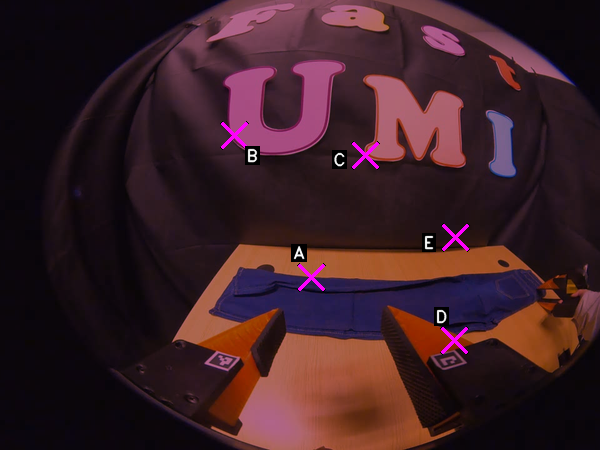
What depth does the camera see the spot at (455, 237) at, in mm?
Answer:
530 mm
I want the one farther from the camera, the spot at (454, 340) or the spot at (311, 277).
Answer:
the spot at (311, 277)
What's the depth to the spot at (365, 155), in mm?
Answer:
450 mm
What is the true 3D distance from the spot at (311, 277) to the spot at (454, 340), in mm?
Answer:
426 mm
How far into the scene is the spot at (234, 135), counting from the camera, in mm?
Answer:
472 mm
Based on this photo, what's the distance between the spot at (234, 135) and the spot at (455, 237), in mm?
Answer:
778 mm
